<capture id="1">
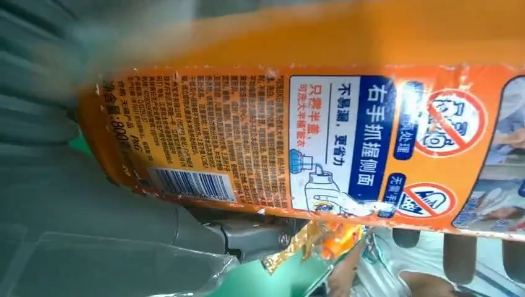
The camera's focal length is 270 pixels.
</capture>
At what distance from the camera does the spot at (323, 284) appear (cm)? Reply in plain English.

The distance from the camera to the spot at (323, 284) is 96.6 cm.

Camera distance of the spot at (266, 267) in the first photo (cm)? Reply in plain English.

Seen from the camera, the spot at (266, 267) in the first photo lies at a depth of 54.8 cm.

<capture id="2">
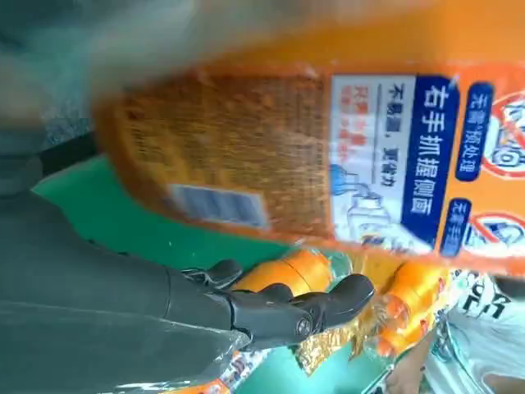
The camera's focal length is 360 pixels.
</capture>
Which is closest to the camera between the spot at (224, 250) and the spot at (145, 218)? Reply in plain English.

Between the spot at (224, 250) and the spot at (145, 218), the lens is nearest to the spot at (145, 218).

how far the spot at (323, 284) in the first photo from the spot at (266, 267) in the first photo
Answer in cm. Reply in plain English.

The spot at (323, 284) in the first photo and the spot at (266, 267) in the first photo sit about 53.1 cm from each other.

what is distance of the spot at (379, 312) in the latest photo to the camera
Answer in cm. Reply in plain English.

The camera sees the spot at (379, 312) in the latest photo at a depth of 54.5 cm.

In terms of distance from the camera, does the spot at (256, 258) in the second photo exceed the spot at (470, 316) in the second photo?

No.

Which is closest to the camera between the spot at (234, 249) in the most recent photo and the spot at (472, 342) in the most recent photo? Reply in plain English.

Of the spot at (234, 249) in the most recent photo and the spot at (472, 342) in the most recent photo, the lower depth value goes to the spot at (234, 249) in the most recent photo.

